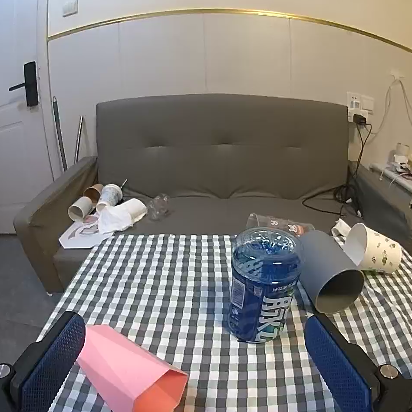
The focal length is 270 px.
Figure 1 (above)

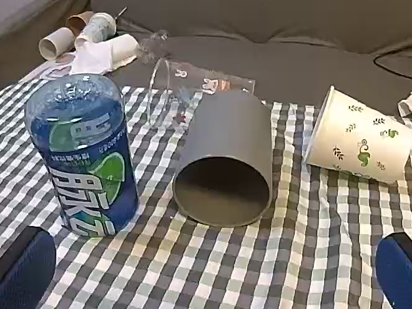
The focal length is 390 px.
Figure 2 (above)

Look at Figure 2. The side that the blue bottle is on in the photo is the left.
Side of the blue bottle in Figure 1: right.
